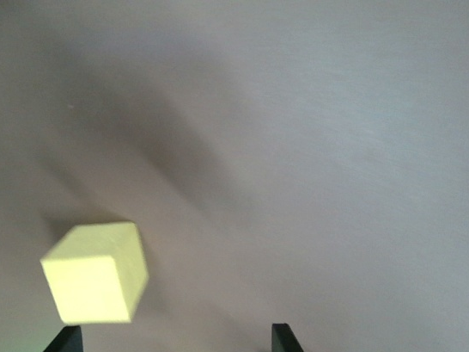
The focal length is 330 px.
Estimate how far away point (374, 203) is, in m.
0.262
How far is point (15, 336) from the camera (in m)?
0.371
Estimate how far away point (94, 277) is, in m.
0.245
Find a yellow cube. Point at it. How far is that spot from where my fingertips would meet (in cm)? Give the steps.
Where the fingertips would meet: pixel (177, 329), depth ≈ 16.4 cm
Yellow cube: pixel (95, 271), depth ≈ 24.3 cm
Forward = object depth - fingertip depth = 24.3 - 16.4 = 7.9 cm
Right of the fingertips ≈ -6.5 cm
Down from the fingertips ≈ -1.3 cm
Total distance = √(forward² + right² + down²) = √(7.9² + (-6.5)² + (-1.3)²) = 10.3 cm
